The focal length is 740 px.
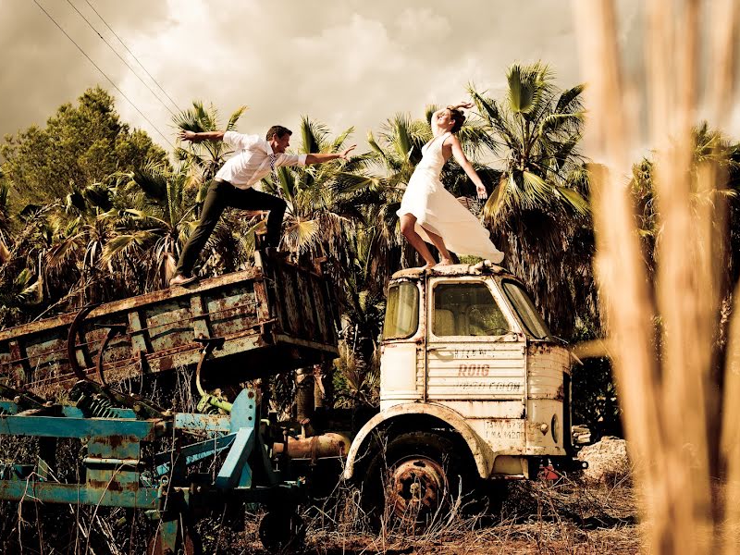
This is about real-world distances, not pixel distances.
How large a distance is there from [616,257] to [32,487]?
4.26 meters

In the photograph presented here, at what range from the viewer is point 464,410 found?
21.7 ft

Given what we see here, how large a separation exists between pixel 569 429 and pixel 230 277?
348cm

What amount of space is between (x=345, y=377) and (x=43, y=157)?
2349cm

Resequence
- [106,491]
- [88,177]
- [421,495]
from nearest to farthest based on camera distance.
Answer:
[106,491]
[421,495]
[88,177]

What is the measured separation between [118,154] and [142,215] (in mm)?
16375

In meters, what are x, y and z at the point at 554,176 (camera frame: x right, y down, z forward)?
(4.04, -2.22, 16.36)

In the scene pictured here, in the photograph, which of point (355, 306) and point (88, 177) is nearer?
point (355, 306)

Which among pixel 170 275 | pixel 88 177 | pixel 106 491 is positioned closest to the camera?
pixel 106 491

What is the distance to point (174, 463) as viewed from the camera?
3.90 metres

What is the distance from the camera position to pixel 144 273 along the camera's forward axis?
17.5m

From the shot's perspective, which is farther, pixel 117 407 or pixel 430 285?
pixel 430 285

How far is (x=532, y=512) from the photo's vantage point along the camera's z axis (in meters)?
7.89

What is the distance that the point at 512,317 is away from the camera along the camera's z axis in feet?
22.3

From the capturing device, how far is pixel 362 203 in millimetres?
17530

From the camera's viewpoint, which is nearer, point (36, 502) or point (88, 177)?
point (36, 502)

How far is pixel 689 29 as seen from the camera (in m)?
0.46

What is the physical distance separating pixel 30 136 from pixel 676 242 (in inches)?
1471

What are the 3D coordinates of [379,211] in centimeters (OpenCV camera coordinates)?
(22, -151, 1696)

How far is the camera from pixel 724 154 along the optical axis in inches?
32.7

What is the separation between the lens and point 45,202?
3127cm

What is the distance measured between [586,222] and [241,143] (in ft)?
33.7

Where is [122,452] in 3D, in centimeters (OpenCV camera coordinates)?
(-132, 93, 394)
